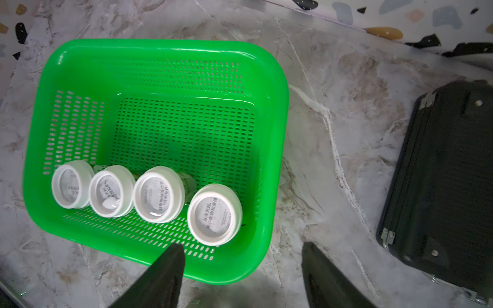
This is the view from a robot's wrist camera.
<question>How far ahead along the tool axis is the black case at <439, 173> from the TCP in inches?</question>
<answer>3.9 in</answer>
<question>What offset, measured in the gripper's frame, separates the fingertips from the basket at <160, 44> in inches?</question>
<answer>4.4 in to the left, then 4.2 in up, then 7.9 in forward</answer>
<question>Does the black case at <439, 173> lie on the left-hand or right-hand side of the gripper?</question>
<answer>right</answer>
